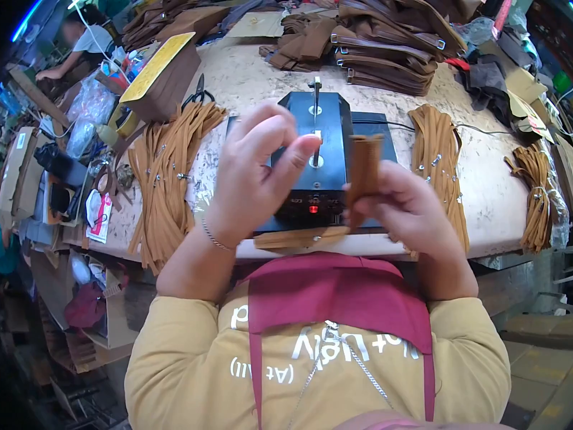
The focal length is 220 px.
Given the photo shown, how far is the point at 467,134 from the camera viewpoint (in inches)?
19.03

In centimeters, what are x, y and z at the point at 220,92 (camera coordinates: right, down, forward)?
(-20.4, -36.0, 56.3)

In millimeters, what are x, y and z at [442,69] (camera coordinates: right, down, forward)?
(604, -581, 562)

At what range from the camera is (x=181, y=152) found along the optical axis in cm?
47.5

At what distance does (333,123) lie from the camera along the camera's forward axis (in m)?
0.312

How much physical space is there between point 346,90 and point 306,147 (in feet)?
1.606

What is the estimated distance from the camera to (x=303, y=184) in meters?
0.296

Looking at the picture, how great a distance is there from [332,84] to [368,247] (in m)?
0.460

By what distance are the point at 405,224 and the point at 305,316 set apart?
13.7cm

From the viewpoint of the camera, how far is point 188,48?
1.643 ft

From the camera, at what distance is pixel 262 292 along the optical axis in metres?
0.252

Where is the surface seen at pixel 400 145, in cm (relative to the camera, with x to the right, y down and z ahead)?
(28.7, -17.5, 48.4)

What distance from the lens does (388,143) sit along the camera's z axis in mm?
467

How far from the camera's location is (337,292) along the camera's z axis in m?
0.239

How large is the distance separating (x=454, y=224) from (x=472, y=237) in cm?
10.6

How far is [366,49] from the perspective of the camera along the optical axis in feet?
1.420

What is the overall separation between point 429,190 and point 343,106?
0.719 feet

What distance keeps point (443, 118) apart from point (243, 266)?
63.6 cm
